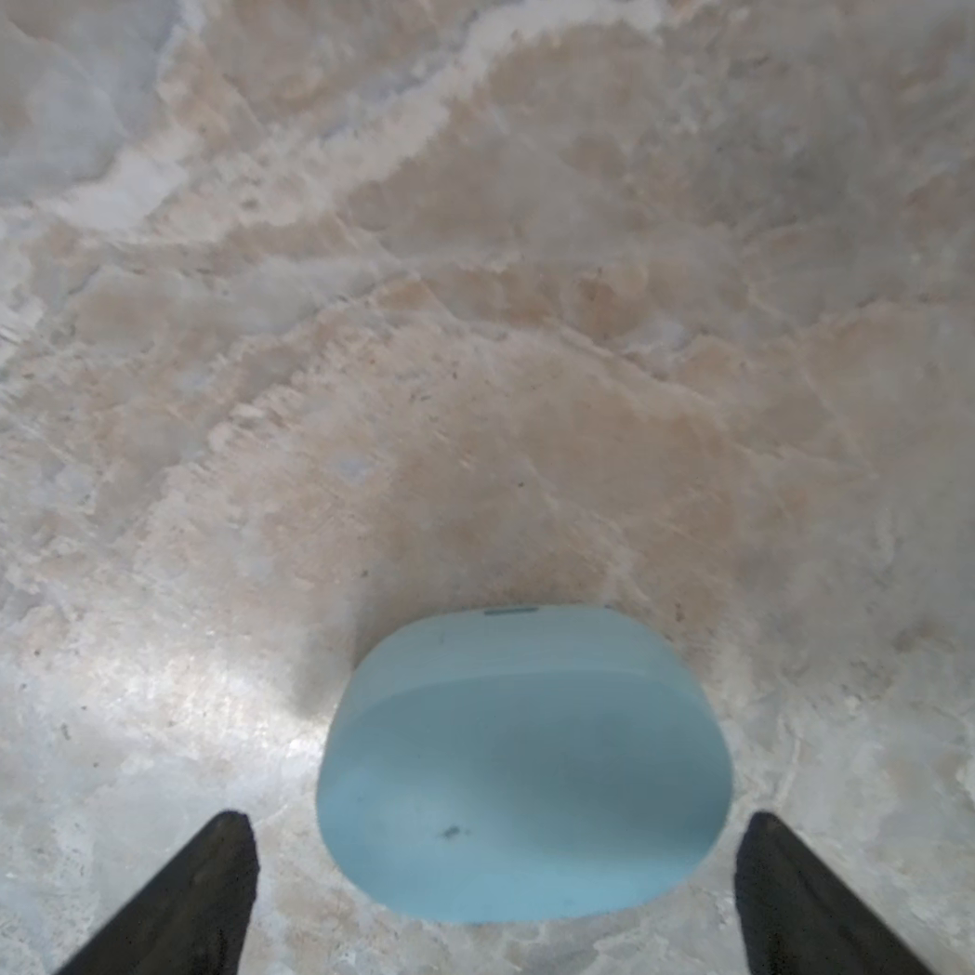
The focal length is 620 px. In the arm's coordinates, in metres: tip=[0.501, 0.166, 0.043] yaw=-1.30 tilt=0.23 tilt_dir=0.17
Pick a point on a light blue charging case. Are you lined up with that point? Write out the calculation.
Light blue charging case: at (519, 761)
Where the gripper would land: (474, 852)
Gap right in the image ≈ 0.006 m
Gap up in the image ≈ 0.017 m
Image right, in the arm's axes = (cos(yaw), sin(yaw)) = (cos(-1.30), sin(-1.30)) = (0.267, -0.964)
Image up, in the arm's axes = (-sin(yaw), cos(yaw)) = (0.964, 0.267)
Move = gap right × image right + gap up × image up = 0.006 × (0.267, -0.964) + 0.017 × (0.964, 0.267) = (0.018, -0.001) m
Goal = tip + move = (0.501, 0.166) + (0.018, -0.001) = (0.519, 0.165) m
Distance to move = √(0.018² + (-0.001)²) = 0.018 m
Lined up (within 0.02 m)? 0.018 < 0.02, so yes
